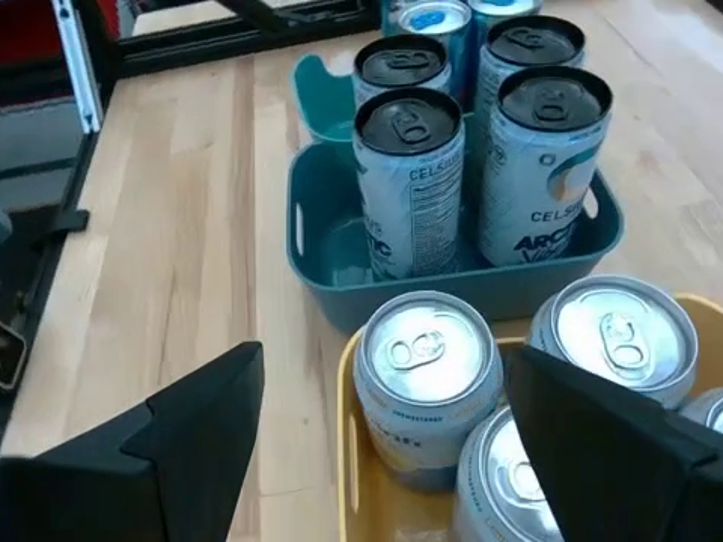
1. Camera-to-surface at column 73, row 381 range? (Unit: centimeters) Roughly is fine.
36 cm
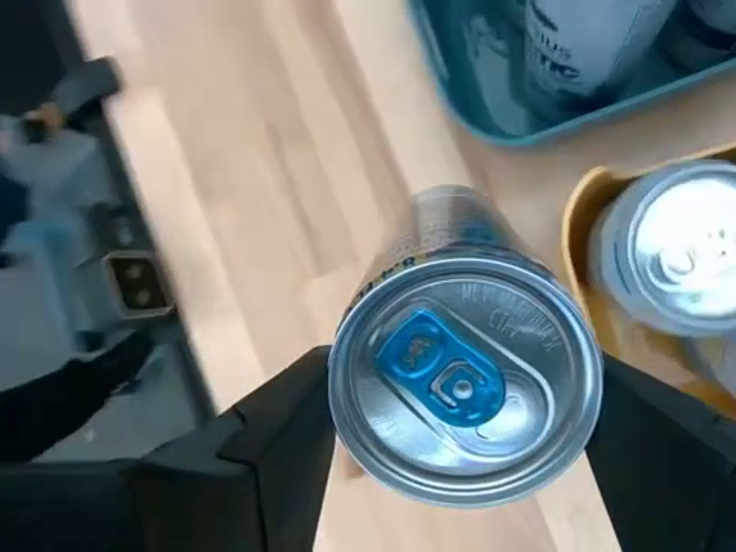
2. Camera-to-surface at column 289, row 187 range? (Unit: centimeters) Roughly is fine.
34 cm
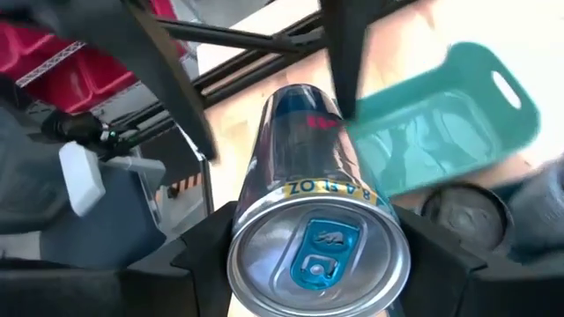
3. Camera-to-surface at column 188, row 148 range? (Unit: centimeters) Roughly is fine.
177 cm
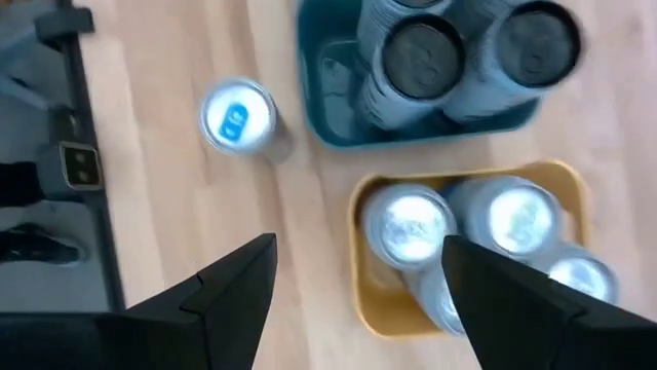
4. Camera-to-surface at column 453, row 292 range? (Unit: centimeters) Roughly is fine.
10 cm
